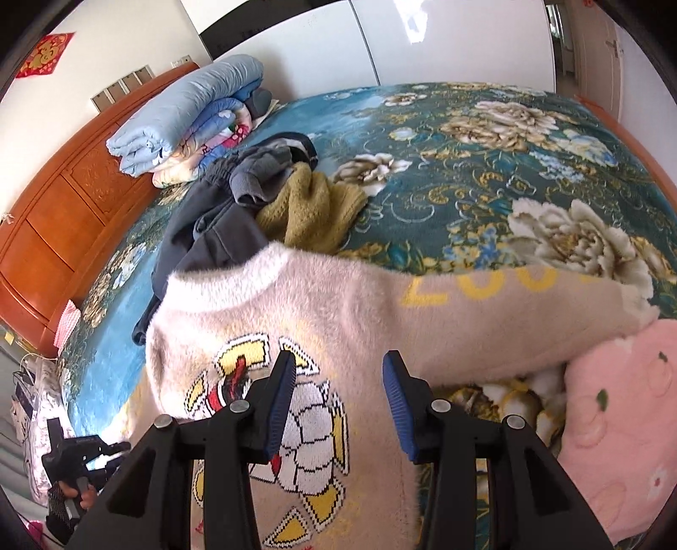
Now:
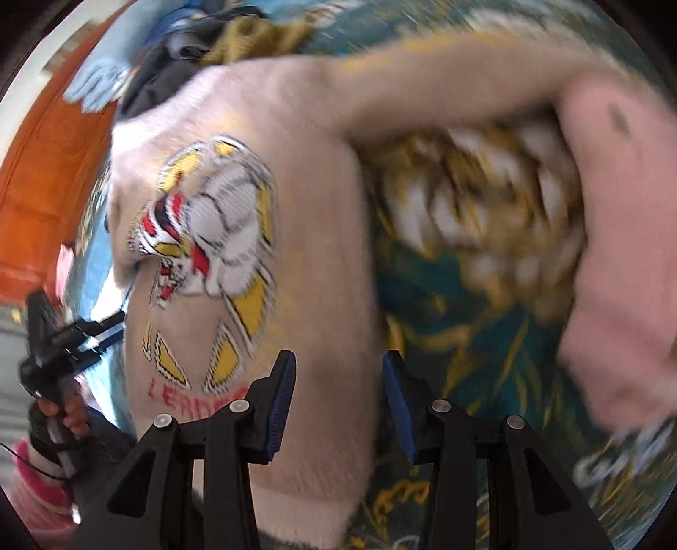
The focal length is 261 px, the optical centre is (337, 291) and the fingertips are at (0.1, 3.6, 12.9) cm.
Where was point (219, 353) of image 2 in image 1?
[286, 524]
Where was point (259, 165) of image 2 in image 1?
[332, 392]
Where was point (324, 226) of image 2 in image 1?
[389, 461]
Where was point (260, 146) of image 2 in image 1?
[333, 373]
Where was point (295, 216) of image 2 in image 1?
[367, 450]
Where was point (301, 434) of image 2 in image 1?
out of view
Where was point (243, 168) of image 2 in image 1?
[318, 392]
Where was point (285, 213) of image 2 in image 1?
[356, 443]
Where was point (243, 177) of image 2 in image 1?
[319, 401]
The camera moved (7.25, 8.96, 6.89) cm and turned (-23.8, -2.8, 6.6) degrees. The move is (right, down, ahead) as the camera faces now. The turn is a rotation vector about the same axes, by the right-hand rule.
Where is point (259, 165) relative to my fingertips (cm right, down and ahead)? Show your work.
Match in image 1: (332, 392)
Lens distortion: too large to triangulate
Estimated depth ≈ 16.9 cm
Right of the camera ≈ -5.7 cm
Down from the camera ≈ -9.3 cm
Offset = (right, down, depth) - fingertips = (-5.7, -9.3, 16.9) - (0.1, 3.6, 12.9) = (-5.8, -12.9, 4.0) cm
Between the fingers? no
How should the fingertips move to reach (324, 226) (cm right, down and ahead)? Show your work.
Match in image 1: (389, 461)
Lens distortion: too large to triangulate
Estimated depth ≈ 14.8 cm
Right of the camera = (x - centre x) × depth / focal length = (324 - 337) × 14.8 / 261 = -0.7 cm
Down from the camera = (y - centre y) × depth / focal length = (226 - 291) × 14.8 / 261 = -3.7 cm
Offset = (right, down, depth) - fingertips = (-0.7, -3.7, 14.8) - (0.1, 3.6, 12.9) = (-0.8, -7.3, 1.9) cm
Between the fingers? no
